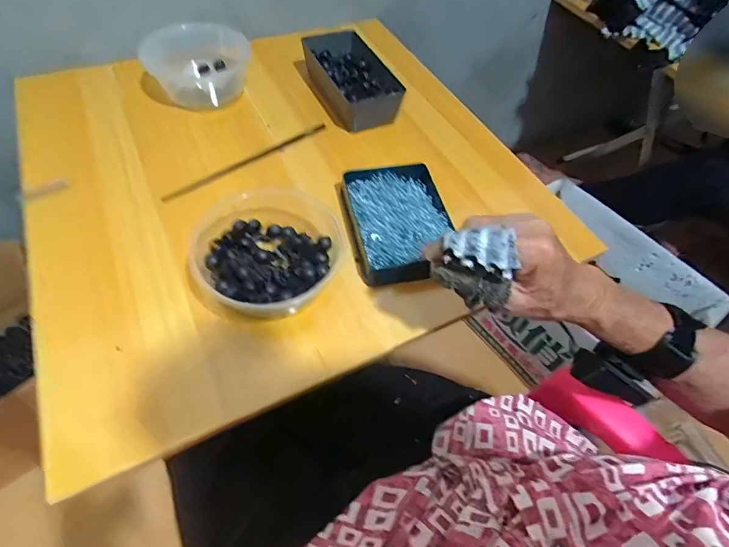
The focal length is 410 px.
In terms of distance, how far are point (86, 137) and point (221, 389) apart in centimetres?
39.7

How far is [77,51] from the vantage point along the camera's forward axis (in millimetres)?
649

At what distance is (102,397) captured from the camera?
0.350m

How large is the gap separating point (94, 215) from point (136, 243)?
0.065 m

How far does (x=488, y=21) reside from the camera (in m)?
0.940

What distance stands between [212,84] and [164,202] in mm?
212

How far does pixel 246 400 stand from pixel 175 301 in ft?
0.428

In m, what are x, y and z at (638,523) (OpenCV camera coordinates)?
(0.150, 0.136, 0.226)

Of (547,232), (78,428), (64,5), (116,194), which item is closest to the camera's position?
(547,232)

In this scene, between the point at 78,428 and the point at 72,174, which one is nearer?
the point at 78,428

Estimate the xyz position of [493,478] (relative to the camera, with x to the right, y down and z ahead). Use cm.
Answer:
(8.9, 14.0, 28.4)

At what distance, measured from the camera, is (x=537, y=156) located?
47.47 inches

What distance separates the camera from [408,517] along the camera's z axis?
0.290 metres

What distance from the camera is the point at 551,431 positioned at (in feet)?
1.257

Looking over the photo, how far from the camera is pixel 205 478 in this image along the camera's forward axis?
39.6 cm

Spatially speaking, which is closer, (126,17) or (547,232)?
(547,232)

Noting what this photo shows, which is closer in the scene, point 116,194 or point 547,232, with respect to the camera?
point 547,232

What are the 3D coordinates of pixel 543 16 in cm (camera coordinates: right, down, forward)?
(39.7, -56.9, 89.7)

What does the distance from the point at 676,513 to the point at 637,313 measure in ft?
0.495

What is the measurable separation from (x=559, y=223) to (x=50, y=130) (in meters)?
0.668

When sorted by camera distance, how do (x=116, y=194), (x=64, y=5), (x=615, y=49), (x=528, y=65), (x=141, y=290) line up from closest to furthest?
(x=141, y=290), (x=116, y=194), (x=64, y=5), (x=615, y=49), (x=528, y=65)

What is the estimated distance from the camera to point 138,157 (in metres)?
0.515

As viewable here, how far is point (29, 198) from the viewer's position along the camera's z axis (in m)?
0.462
